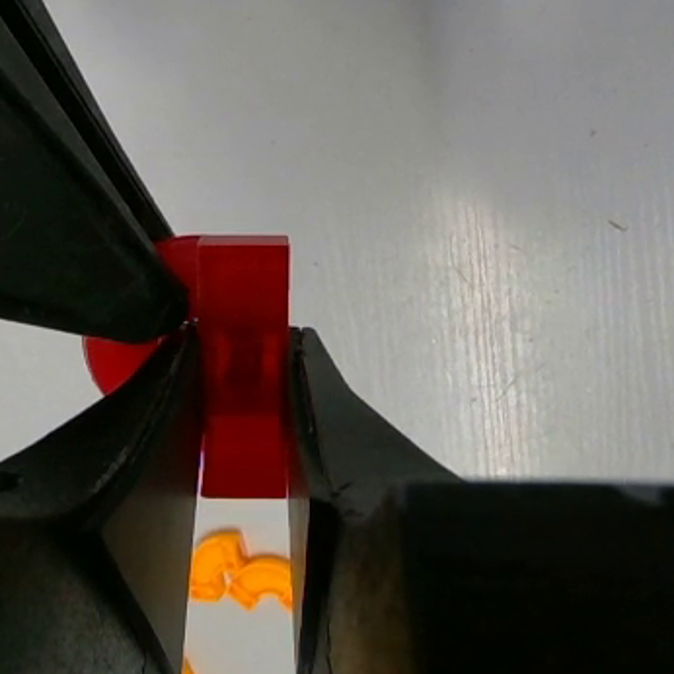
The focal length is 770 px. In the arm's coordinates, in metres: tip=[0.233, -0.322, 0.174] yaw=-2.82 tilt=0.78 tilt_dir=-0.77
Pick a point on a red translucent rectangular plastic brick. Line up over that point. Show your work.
Red translucent rectangular plastic brick: pixel (244, 341)
Where the gripper would land: (440, 217)
Gap right in the image: about 0.005 m (measured parallel to the ground, though from here the point appears left of the landing spot)
Gap up in the image: about 0.003 m
Image right, in the arm's axes = (cos(yaw), sin(yaw)) = (cos(-2.82), sin(-2.82)) = (-0.949, -0.316)
Image up, in the arm's axes = (-sin(yaw), cos(yaw)) = (0.316, -0.949)
Move = gap right * image right + gap up * image up = 0.005 * (-0.949, -0.316) + 0.003 * (0.316, -0.949) = (-0.004, -0.004) m
Target = tip + move = (0.233, -0.322) + (-0.004, -0.004) = (0.229, -0.326) m
Length of the move = sqrt((-0.004)^2 + (-0.004)^2) = 0.006 m
Lined up before moving (within 0.02 m)? 0.006 < 0.02, so yes
